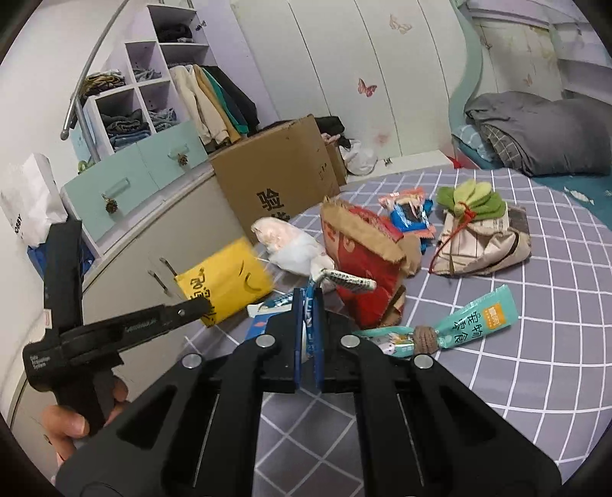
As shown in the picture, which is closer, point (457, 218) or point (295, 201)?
point (457, 218)

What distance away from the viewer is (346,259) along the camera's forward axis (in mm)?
191

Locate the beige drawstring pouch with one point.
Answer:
(482, 245)

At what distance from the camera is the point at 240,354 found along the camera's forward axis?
7.0 cm

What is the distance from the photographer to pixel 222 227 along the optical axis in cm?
103.0

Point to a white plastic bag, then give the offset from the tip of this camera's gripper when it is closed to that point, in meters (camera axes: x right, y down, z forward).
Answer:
(291, 245), offset (-0.019, -0.027, 0.131)

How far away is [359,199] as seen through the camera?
37.4 cm

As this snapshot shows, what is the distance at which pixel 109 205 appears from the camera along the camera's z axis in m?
0.586

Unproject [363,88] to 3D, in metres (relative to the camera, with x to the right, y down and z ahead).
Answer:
(0.339, -0.895, 1.202)

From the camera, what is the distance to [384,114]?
1.265 m

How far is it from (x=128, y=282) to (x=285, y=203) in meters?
0.691

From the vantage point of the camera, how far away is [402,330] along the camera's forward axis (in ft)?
0.499

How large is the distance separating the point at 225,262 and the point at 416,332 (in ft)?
0.608

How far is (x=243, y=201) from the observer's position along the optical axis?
103.6 centimetres

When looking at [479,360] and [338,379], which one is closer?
[338,379]

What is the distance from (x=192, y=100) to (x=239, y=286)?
112.3 centimetres

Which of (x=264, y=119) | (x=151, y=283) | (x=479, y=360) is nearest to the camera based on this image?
(x=479, y=360)

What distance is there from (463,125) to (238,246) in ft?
4.942

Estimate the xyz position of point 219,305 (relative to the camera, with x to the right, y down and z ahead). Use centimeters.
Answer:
(-8.7, 6.9, 21.7)
